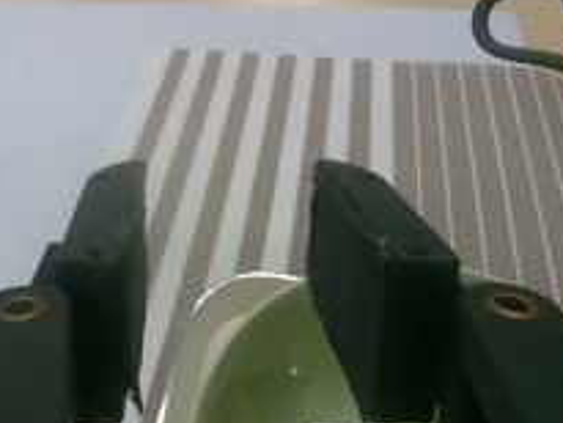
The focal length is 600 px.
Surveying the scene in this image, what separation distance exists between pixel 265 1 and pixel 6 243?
0.27 metres

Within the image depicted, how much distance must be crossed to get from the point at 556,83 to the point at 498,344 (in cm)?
33.6

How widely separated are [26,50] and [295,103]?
0.620ft

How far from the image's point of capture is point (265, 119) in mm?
335

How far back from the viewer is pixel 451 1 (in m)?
0.45

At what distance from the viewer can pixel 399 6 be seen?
1.445 feet

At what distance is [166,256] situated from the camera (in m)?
0.27

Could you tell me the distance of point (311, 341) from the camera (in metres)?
0.20

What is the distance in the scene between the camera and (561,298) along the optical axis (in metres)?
0.27

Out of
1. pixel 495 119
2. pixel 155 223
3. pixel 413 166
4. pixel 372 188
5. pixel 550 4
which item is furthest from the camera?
pixel 550 4

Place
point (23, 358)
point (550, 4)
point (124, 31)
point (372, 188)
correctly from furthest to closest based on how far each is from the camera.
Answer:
point (550, 4)
point (124, 31)
point (372, 188)
point (23, 358)

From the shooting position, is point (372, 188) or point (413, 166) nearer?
point (372, 188)

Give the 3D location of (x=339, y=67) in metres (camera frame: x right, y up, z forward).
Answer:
(0.033, 0.087, 0.365)

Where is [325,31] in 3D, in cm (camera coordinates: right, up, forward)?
(2.7, 11.6, 38.9)

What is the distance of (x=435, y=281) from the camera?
7.6 cm

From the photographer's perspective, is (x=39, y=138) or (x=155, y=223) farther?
(x=39, y=138)

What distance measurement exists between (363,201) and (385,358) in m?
0.02

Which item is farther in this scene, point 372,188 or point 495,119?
point 495,119

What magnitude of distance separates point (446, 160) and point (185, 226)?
0.441ft

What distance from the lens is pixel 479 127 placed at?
331mm

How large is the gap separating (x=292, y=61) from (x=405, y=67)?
6.6 centimetres

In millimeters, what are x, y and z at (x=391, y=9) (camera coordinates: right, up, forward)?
(71, 135, 406)

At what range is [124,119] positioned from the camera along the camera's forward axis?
1.093ft
